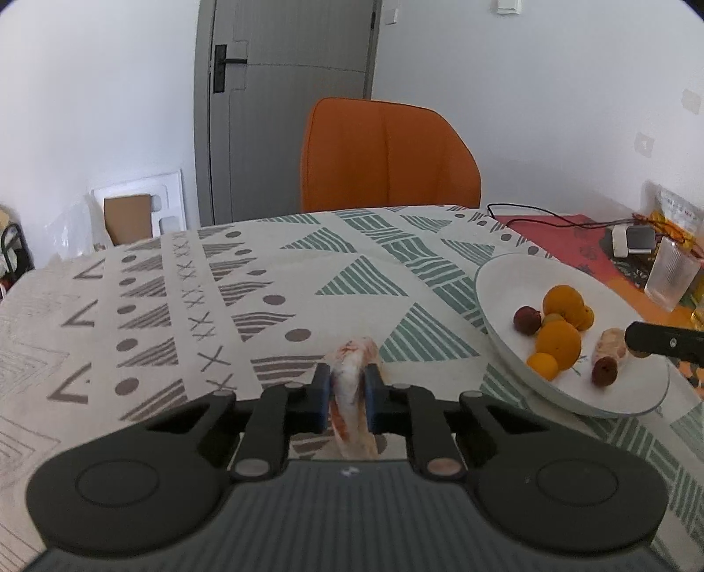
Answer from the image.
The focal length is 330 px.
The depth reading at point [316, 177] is 22.7 inches.
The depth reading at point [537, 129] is 30.5 inches.
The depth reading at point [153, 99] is 41.2 inches.
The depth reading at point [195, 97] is 44.4 inches.
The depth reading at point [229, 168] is 54.8 inches.
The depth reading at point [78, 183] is 41.4 inches.
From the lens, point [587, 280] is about 11.3 inches away.
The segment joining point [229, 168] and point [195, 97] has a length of 15.3 inches.
